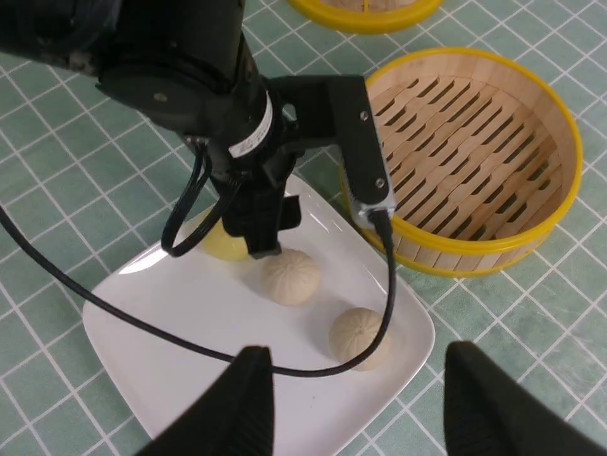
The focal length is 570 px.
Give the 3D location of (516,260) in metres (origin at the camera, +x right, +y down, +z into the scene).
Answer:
(0.199, 0.030, 0.526)

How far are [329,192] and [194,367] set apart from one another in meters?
0.214

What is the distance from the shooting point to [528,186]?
0.549 metres

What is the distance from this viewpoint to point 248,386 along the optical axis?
0.315ft

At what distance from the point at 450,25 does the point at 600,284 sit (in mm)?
349

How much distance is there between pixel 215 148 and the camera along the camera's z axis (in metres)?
0.311

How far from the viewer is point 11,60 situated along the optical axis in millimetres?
661

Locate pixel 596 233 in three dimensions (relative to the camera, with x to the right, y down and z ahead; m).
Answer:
(0.291, 0.005, 0.557)

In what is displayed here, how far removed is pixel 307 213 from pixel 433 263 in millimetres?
130

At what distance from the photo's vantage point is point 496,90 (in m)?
0.595

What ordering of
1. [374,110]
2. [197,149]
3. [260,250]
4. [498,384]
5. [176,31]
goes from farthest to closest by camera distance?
[374,110]
[260,250]
[197,149]
[176,31]
[498,384]

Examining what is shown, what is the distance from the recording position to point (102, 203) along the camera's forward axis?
57.6 cm

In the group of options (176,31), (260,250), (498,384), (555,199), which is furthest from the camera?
(555,199)

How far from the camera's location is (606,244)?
1.808 feet

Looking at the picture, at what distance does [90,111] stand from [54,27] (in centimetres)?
41.9

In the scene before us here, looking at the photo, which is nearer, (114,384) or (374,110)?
(114,384)

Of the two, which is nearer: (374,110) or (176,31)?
(176,31)

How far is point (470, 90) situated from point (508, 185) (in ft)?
0.388

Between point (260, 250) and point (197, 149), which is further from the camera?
point (260, 250)

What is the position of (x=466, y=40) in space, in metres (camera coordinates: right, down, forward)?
(0.193, -0.221, 0.675)

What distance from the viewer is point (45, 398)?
490 millimetres

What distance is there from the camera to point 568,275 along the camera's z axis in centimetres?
53.7

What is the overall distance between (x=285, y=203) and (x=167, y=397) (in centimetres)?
20.2
